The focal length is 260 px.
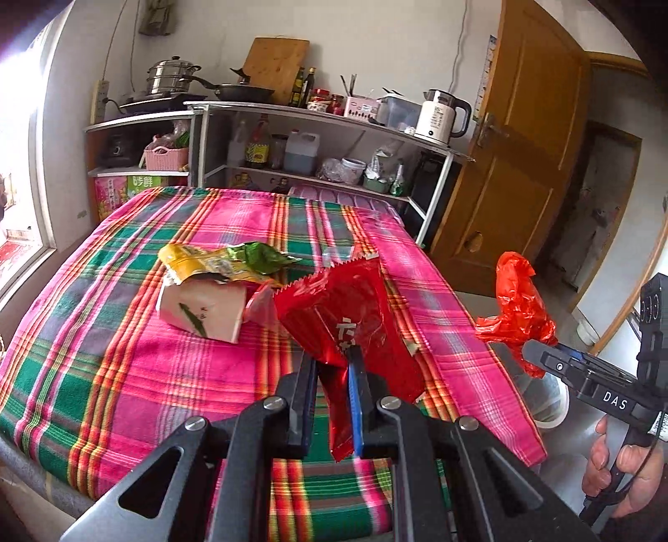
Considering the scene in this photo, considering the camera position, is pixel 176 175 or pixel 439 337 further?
pixel 176 175

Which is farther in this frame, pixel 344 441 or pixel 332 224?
pixel 332 224

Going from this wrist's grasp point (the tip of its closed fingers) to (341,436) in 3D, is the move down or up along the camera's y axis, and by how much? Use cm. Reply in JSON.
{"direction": "down", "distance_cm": 3.2}

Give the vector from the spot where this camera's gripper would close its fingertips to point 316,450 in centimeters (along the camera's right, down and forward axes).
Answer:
(-0.9, 7.8, 2.1)

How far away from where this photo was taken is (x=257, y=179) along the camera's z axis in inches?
48.58

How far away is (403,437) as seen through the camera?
0.058m

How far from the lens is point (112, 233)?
28.9 centimetres

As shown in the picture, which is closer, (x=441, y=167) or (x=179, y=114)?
(x=179, y=114)

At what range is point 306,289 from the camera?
106 millimetres

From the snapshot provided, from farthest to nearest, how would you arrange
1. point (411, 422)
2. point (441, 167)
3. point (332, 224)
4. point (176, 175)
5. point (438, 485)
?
point (441, 167) → point (176, 175) → point (332, 224) → point (411, 422) → point (438, 485)

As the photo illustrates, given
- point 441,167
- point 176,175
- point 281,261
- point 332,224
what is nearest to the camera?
point 281,261

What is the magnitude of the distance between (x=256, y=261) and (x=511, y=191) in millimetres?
1331

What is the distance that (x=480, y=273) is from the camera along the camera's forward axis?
4.293 ft

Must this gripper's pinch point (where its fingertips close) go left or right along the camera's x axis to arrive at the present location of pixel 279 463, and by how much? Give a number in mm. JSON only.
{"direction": "left", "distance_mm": 33}

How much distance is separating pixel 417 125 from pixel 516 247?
92.9 cm

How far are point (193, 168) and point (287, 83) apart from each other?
2.065ft

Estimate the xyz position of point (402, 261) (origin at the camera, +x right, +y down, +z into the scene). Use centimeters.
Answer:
(11.6, -4.0, 39.9)

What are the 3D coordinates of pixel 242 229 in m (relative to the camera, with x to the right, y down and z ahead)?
(-0.135, -0.088, 0.373)

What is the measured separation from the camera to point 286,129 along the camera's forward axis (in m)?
1.121

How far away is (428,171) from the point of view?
47.54 inches

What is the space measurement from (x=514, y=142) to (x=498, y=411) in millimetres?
1267

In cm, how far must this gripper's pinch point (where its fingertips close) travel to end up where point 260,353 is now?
10.0

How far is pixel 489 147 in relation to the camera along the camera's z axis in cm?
88.2

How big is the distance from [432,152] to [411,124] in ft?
1.007

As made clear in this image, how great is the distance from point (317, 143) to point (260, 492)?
4.224 ft

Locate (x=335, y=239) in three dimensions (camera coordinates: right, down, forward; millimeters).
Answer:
(9, -77, 412)

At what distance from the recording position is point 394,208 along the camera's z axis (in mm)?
1350
